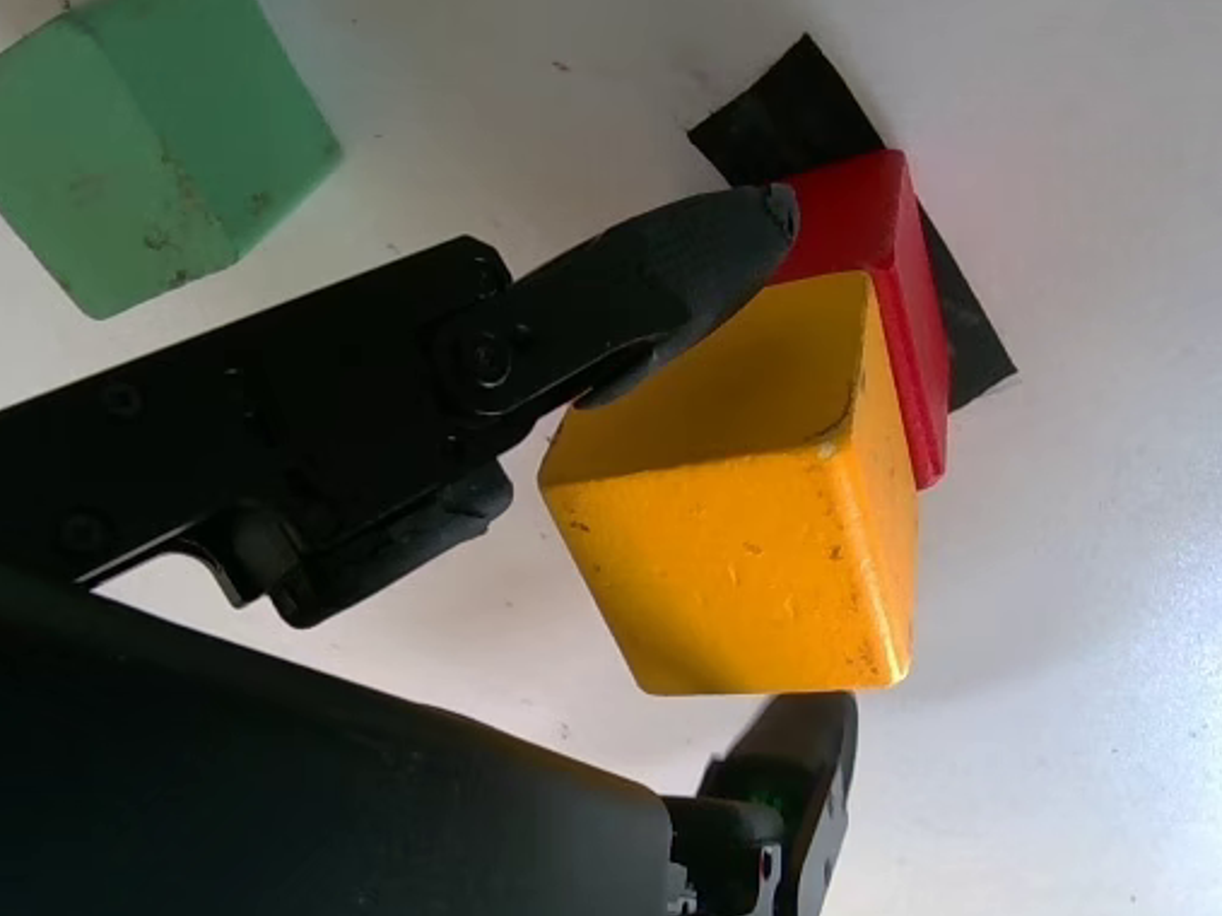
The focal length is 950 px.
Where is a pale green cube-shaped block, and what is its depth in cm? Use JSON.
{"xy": [131, 131], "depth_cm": 16.6}
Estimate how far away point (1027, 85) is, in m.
0.17
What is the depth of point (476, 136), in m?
0.20
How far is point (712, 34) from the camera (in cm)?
17.8
